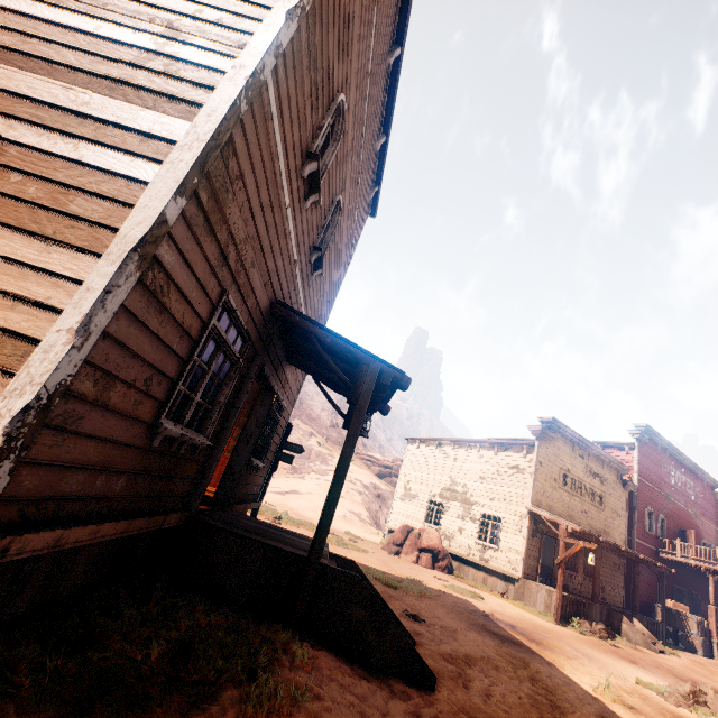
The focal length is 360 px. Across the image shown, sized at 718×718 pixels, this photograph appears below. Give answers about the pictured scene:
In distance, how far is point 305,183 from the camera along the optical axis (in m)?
5.23

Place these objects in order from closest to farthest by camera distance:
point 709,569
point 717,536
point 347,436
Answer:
point 347,436, point 709,569, point 717,536

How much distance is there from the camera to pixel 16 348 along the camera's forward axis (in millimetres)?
2078

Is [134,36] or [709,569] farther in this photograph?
[709,569]

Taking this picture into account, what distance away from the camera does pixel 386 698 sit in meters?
3.81

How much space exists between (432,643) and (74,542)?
242 inches

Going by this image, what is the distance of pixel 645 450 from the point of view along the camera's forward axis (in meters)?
25.5

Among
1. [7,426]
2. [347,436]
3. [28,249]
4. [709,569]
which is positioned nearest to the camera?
[7,426]

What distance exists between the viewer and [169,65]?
299cm

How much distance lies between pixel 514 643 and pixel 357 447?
50976 millimetres

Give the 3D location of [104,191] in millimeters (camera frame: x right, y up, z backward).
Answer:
(-1765, 1165, -2494)

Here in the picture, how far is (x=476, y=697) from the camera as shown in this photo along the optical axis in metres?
4.69

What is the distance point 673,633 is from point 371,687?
89.7 feet

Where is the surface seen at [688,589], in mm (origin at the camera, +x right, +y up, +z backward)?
(23804, -16667, -25953)

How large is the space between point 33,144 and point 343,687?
17.4ft

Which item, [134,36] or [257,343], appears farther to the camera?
[257,343]

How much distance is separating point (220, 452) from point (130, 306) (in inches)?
118

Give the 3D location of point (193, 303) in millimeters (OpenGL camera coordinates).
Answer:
(-1510, 507, -3275)

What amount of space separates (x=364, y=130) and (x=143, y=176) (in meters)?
6.65

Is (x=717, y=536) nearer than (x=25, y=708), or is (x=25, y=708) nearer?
(x=25, y=708)

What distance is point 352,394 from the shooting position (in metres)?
5.06

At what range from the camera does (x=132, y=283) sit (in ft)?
7.93

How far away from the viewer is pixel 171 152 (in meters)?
2.67
